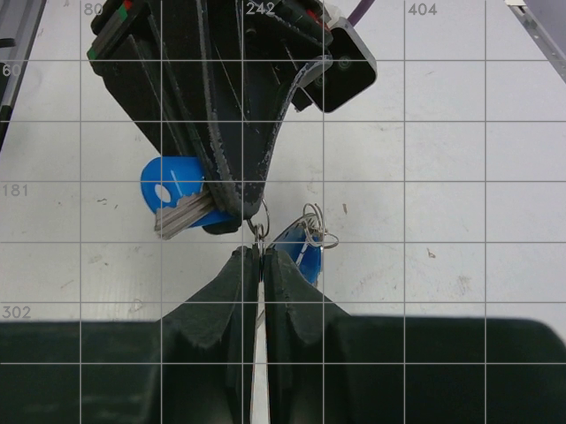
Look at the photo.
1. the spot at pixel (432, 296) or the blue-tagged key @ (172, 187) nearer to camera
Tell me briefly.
the blue-tagged key @ (172, 187)
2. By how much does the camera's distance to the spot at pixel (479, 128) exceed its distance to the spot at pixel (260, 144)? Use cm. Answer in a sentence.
I'd say 34.1 cm.
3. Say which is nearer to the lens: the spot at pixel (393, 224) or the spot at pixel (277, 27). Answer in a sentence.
The spot at pixel (277, 27) is the nearer one.
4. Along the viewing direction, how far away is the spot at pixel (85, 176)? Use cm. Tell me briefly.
Roughly 37.5 cm.
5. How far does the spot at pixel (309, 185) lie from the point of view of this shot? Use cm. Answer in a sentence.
I'd estimate 39.9 cm.
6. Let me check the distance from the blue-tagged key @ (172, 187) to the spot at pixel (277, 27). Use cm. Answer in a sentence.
They're about 9.0 cm apart.
